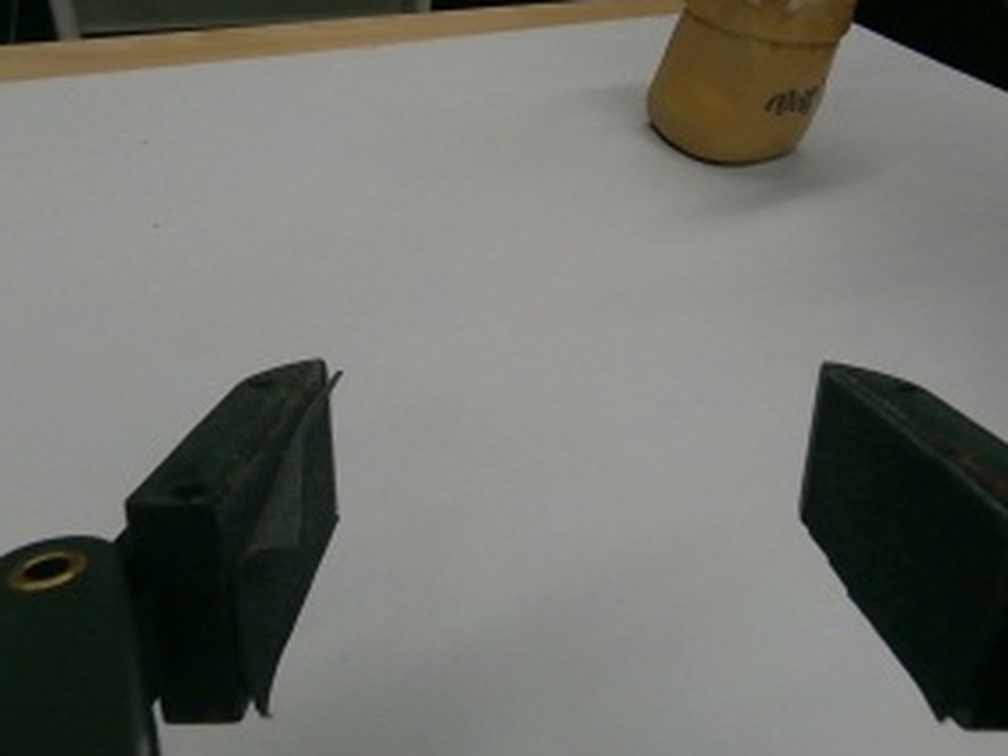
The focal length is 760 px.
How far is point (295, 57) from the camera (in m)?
0.411
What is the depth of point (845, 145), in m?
0.419
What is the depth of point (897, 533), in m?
0.082
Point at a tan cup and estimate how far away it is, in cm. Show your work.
Pixel: (747, 61)
Endpoints: (677, 29), (823, 88)
Size in pixels = sqrt((823 - 677)^2 + (88 - 29)^2) = 157 px
Actual size ≈ 7.6 cm
Depth = focal length * actual size / size in pixels = 760 * 7.6 / 157 = 36.8 cm
